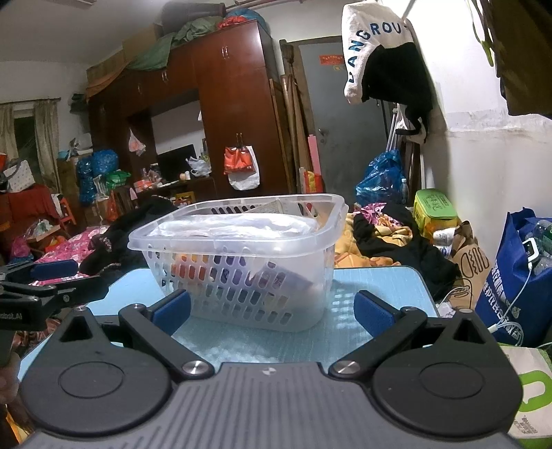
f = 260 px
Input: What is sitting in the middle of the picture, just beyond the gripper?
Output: A white plastic basket with holes
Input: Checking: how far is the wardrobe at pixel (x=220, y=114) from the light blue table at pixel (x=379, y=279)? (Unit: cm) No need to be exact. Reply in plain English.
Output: Around 248 cm, point to point.
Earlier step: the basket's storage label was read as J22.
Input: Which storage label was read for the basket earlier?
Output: J22
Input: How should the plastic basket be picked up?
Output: Grip it firmly by the rim and keep it level so that nothing inside spills out.
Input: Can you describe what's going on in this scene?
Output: A black two-fingered gripper is held in front of a light blue surface with a large plastic basket on it. Around it is a cluttered room with a tall brown cabinet, bags, piled fabric and items hanging on the walls.
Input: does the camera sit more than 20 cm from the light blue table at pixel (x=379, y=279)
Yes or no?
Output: Yes.
